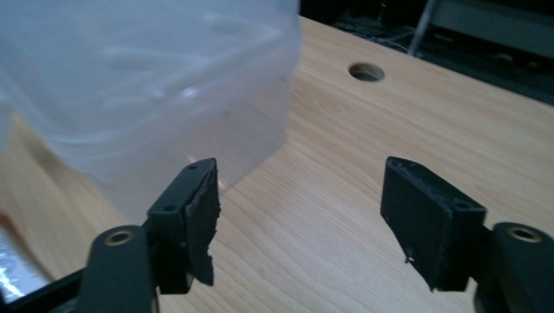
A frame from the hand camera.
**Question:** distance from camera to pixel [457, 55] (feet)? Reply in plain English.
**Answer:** Looking through the camera, pixel [457, 55] is about 5.6 ft away.

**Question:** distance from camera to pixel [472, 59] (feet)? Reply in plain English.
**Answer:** Looking through the camera, pixel [472, 59] is about 5.5 ft away.

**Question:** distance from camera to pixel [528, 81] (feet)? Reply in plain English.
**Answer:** Looking through the camera, pixel [528, 81] is about 5.0 ft away.

